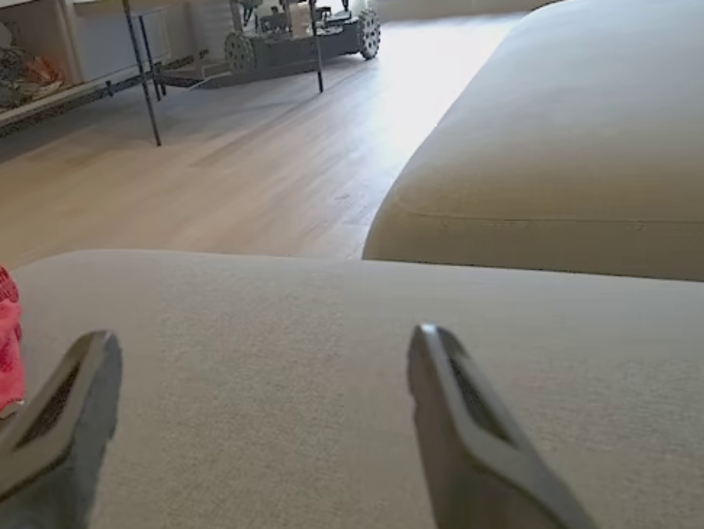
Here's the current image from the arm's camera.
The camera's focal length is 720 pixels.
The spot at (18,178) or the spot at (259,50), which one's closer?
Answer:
the spot at (18,178)
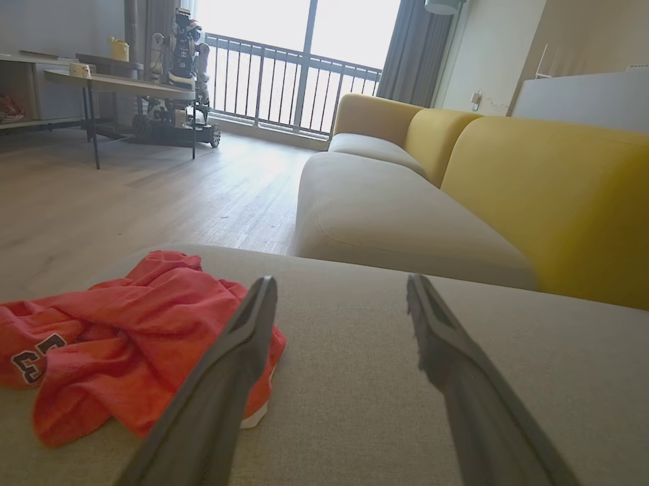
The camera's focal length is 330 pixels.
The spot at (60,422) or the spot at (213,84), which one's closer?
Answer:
the spot at (60,422)
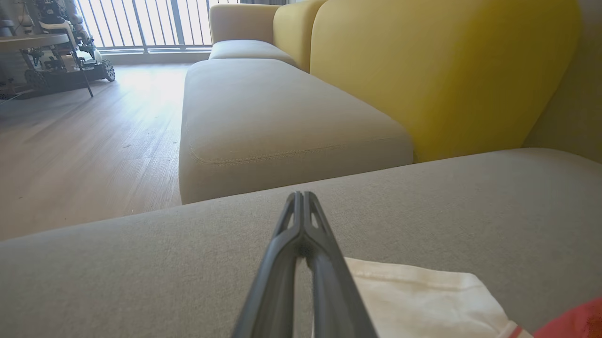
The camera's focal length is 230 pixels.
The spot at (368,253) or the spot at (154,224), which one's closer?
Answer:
the spot at (368,253)
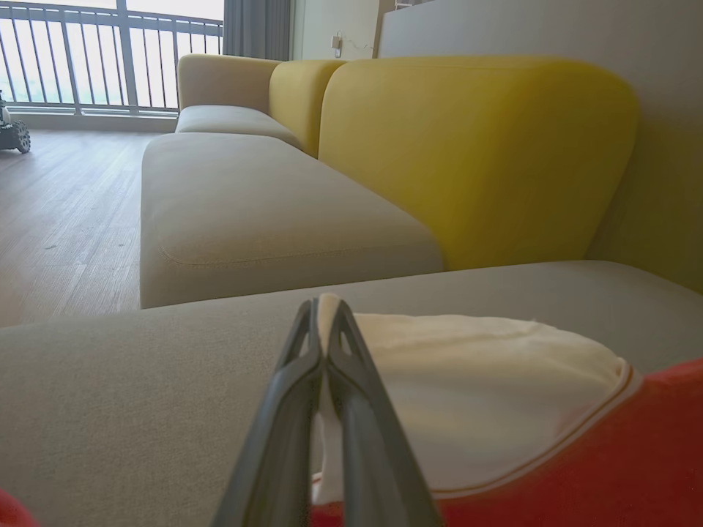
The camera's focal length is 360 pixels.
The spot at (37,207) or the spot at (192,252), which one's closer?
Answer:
the spot at (192,252)
